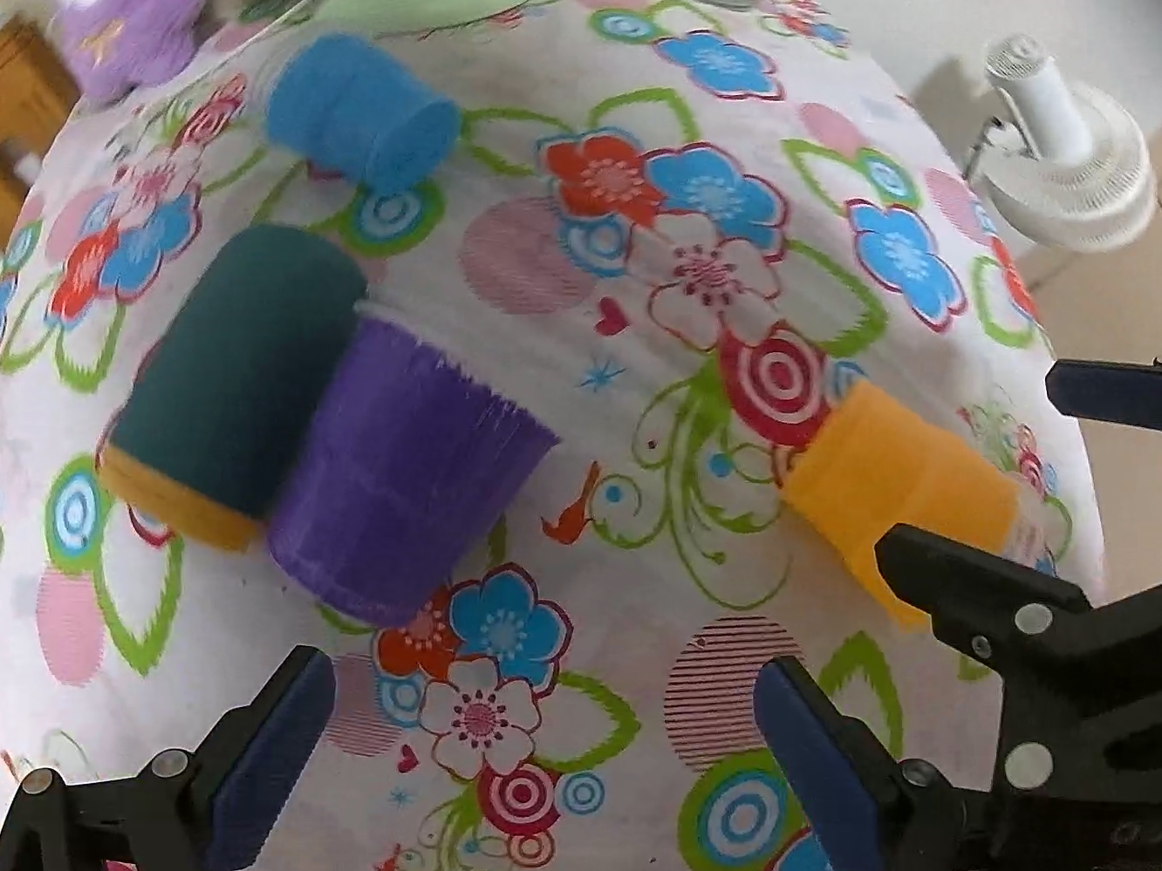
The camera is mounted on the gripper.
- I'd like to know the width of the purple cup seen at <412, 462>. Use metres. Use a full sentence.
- Side to side, the width of the purple cup seen at <412, 462> is about 0.057 m.
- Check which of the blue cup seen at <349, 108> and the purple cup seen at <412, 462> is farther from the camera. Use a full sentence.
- Depth comparison of the blue cup seen at <349, 108> and the purple cup seen at <412, 462>: the farther is the blue cup.
